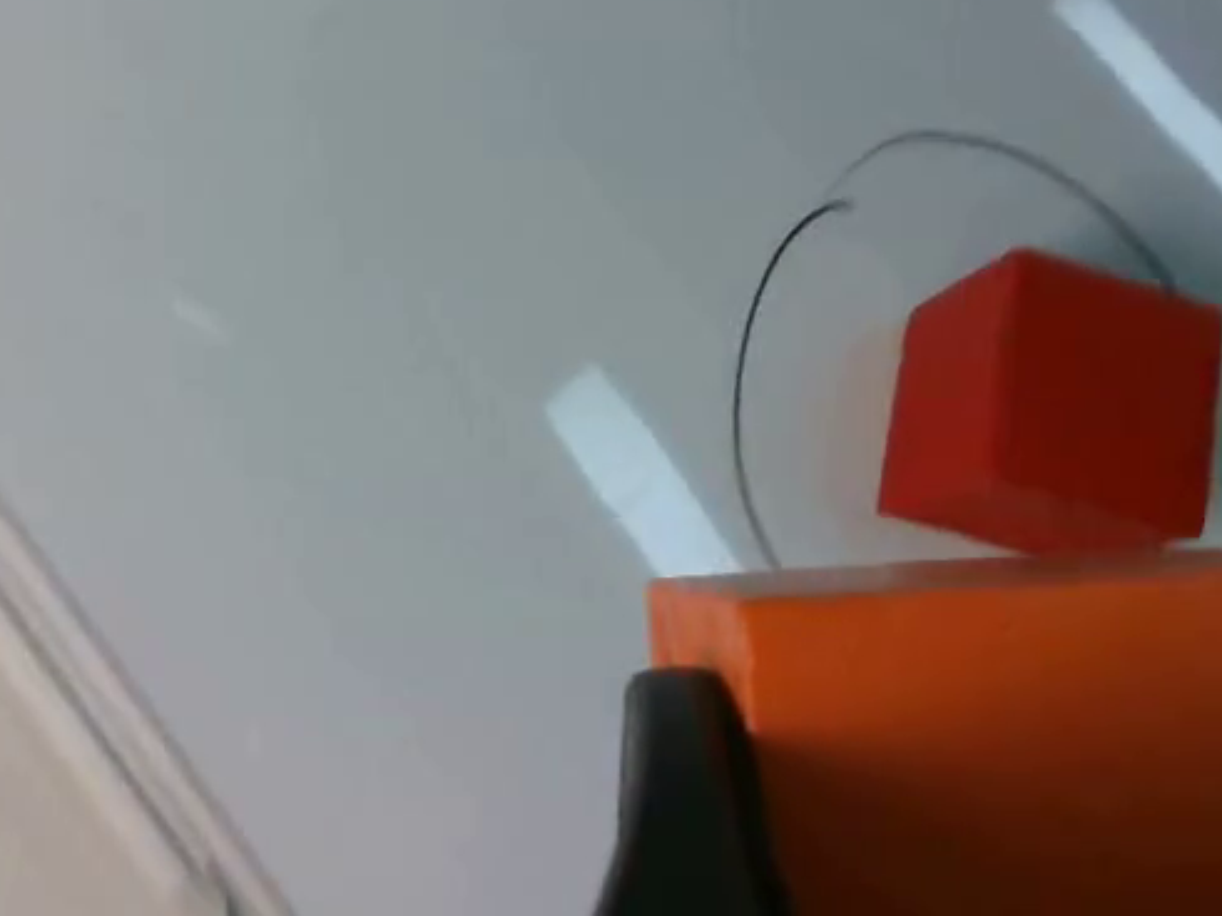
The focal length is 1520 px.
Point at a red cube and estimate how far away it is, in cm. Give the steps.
Location: (1051, 397)
Endpoints: (899, 380), (1214, 431)
Size in pixels = sqrt((1214 - 899)^2 + (431 - 380)^2) = 319 px
Actual size ≈ 6.7 cm
Distance = focal length * actual size / size in pixels = 1520 * 6.7 / 319 = 31.9 cm
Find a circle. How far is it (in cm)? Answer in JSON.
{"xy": [755, 347], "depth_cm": 36.4}
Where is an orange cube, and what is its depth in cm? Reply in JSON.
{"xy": [981, 730], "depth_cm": 10.5}
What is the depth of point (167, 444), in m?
0.338
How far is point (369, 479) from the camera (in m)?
0.342
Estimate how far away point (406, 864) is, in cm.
32.2
